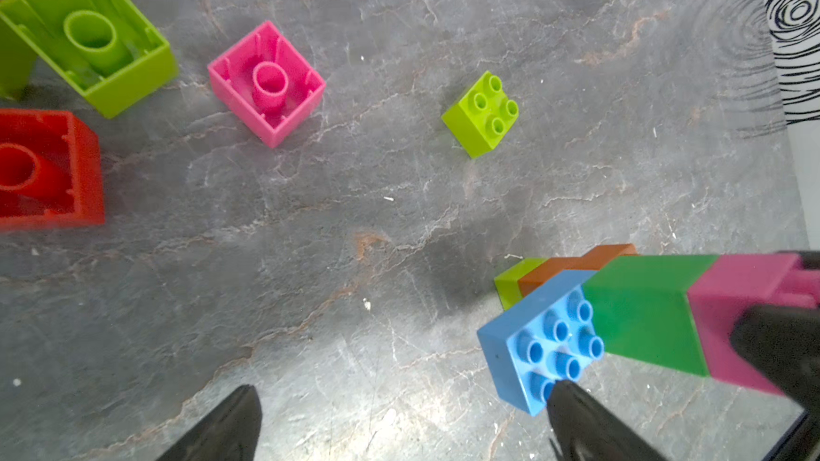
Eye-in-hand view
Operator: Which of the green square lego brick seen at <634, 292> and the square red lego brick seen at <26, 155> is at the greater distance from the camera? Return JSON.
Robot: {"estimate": "green square lego brick"}
